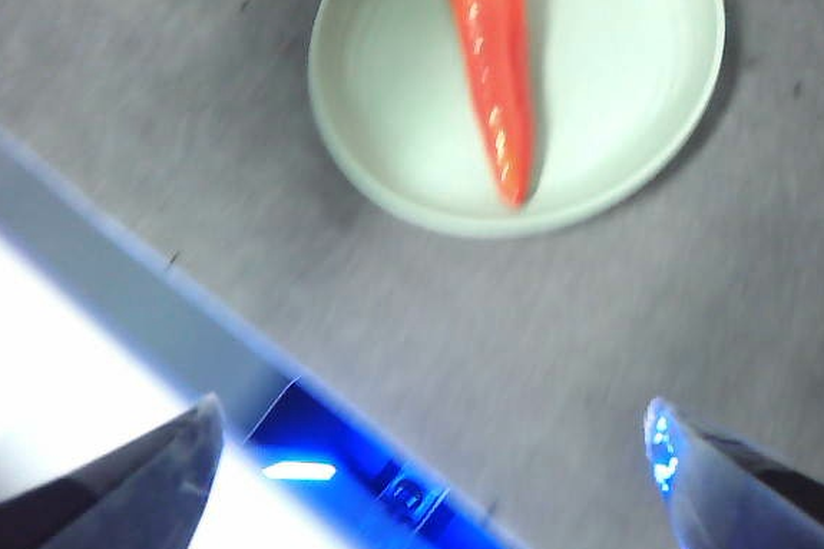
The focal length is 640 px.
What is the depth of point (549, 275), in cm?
31.2
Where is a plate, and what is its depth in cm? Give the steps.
Pixel: (625, 23)
Opposite edges: (310, 94), (710, 94)
Size in the image = 710 - 310 = 400 px
Actual size ≈ 19.0 cm
Depth = focal length · actual size / size in the image = 640 · 19.0 / 400 = 30.4 cm
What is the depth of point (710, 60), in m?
0.29
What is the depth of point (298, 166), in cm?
35.1
